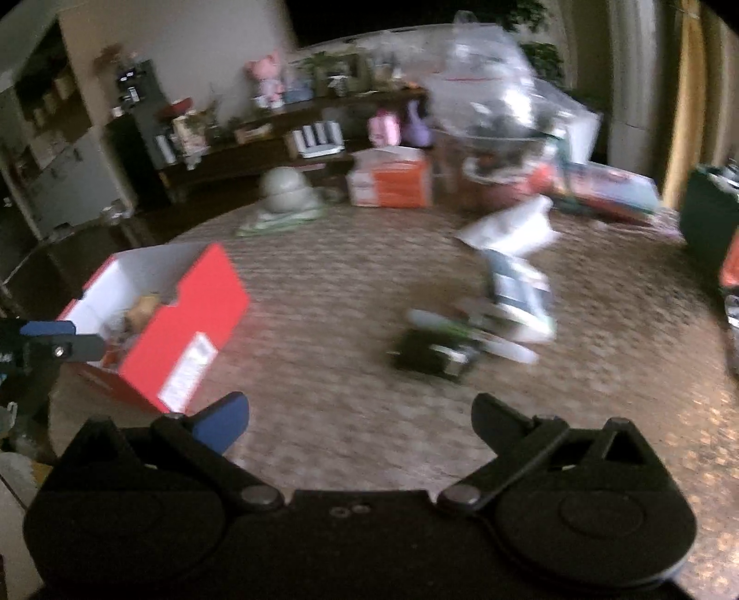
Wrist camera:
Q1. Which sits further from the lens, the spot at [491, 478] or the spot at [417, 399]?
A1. The spot at [417, 399]

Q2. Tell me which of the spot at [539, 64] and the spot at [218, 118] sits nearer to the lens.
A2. The spot at [539, 64]

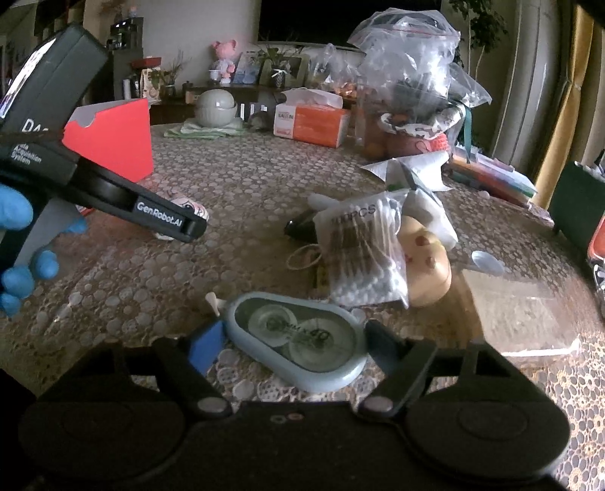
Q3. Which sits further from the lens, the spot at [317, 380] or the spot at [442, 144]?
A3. The spot at [442, 144]

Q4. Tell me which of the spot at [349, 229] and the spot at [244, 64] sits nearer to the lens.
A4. The spot at [349, 229]

